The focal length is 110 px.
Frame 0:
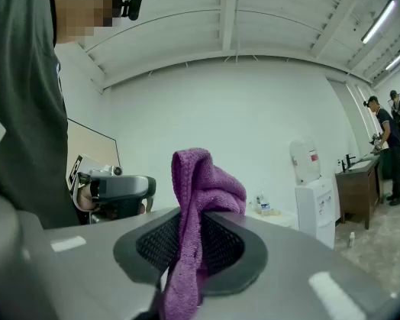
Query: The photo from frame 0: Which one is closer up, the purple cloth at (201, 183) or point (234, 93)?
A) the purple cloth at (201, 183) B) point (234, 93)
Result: A
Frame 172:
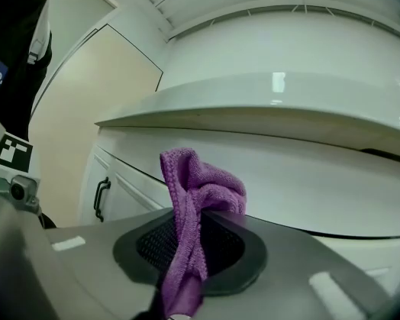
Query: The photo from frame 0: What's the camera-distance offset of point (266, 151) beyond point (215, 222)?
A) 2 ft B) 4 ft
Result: B
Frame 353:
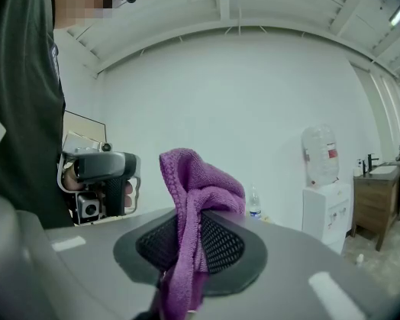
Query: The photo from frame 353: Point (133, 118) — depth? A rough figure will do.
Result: 4 ft.
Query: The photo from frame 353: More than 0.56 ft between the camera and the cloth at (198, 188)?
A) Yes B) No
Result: B
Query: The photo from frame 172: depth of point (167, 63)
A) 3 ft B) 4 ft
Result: B
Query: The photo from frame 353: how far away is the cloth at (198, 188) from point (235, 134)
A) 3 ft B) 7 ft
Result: A
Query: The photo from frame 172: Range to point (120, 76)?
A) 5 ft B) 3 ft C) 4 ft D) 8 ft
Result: B
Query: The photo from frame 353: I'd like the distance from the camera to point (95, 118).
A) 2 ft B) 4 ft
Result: B
